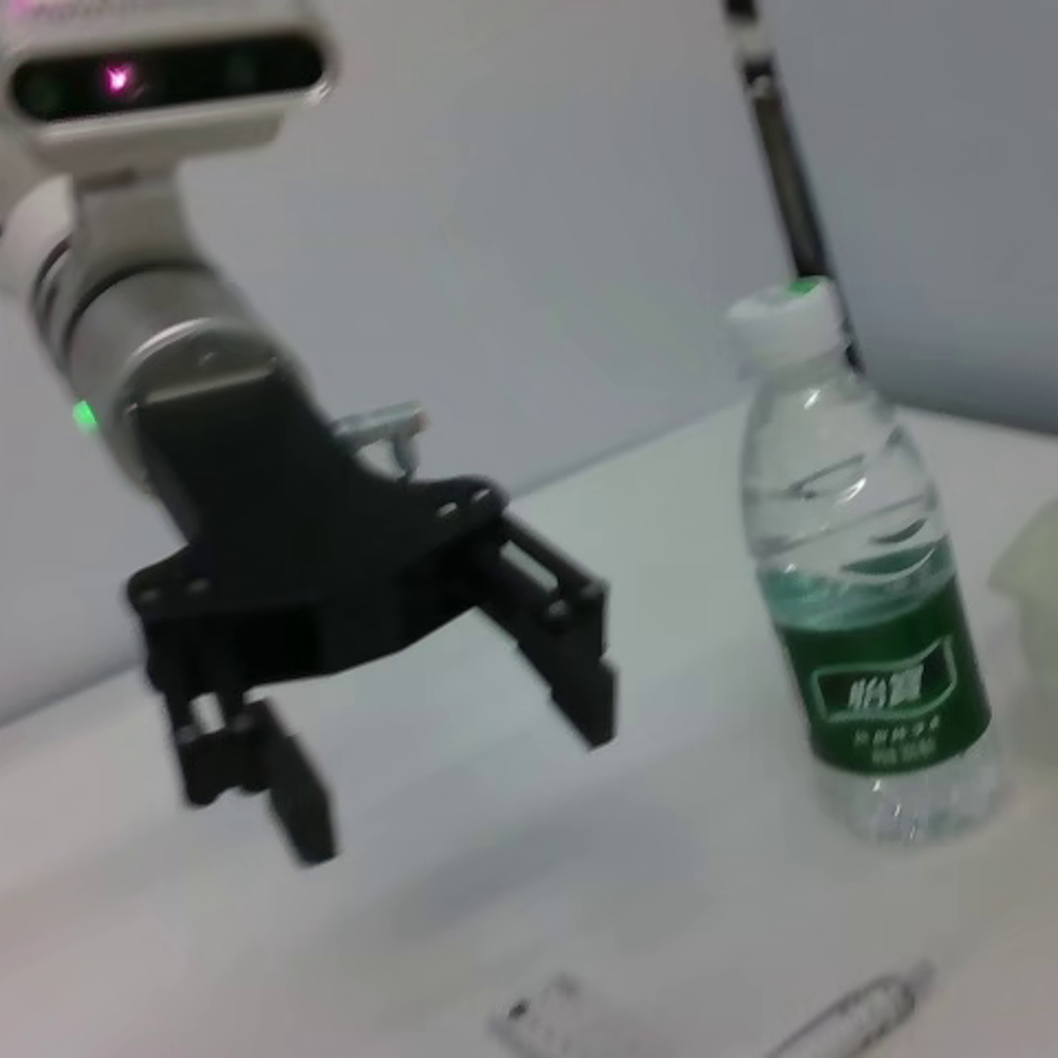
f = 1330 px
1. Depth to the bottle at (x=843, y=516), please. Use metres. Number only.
0.389
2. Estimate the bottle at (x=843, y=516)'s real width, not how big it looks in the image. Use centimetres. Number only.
5.7
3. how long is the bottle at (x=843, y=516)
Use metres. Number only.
0.179
